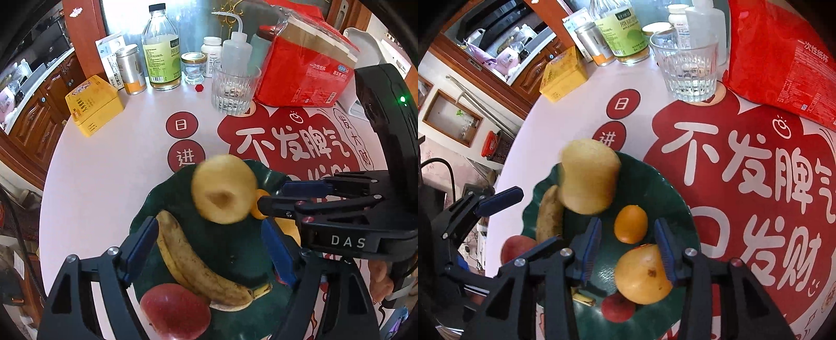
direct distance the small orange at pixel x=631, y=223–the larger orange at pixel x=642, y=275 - 4.7 centimetres.
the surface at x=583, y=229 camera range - 18.0 centimetres.
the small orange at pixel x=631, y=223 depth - 13.7 centimetres.
